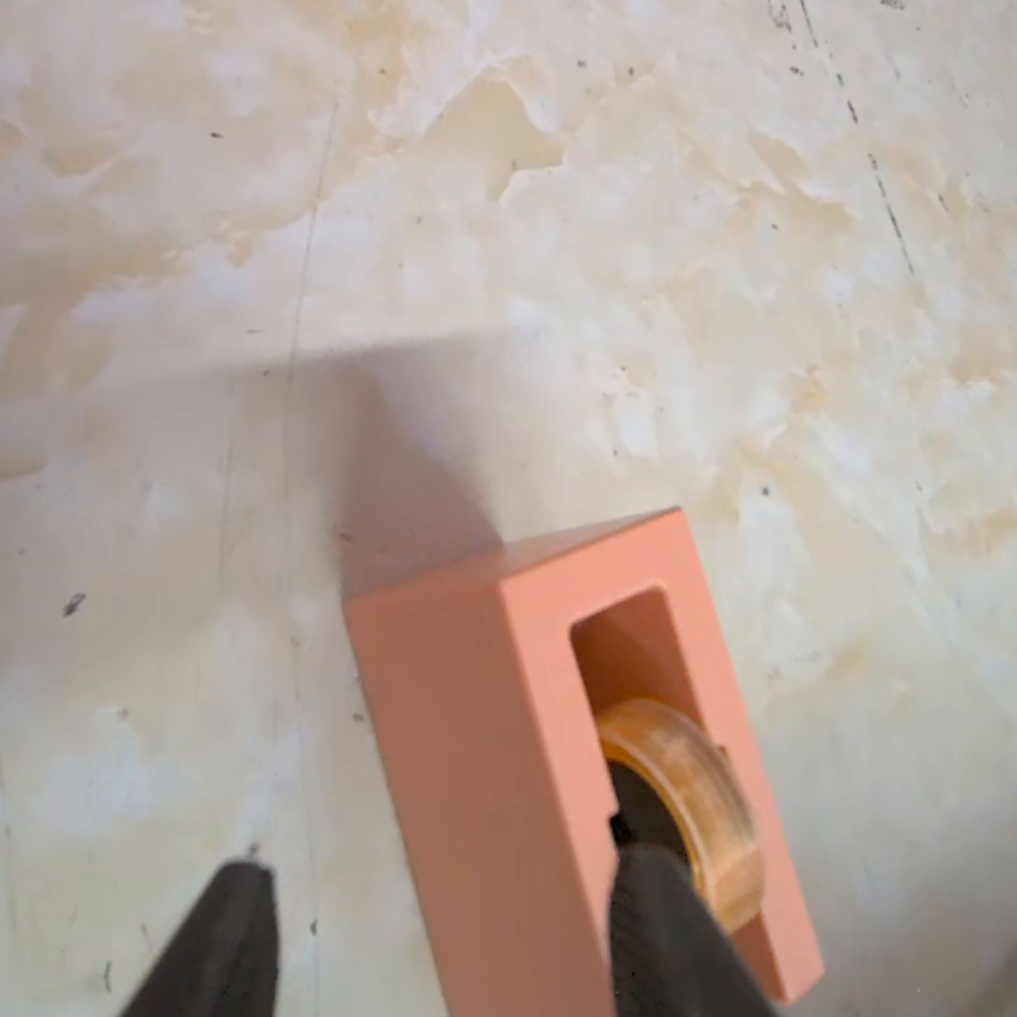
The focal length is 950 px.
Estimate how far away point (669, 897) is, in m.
0.09
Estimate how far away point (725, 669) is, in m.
0.16
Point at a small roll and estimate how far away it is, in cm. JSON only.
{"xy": [680, 791], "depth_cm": 14.4}
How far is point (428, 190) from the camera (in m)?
0.23
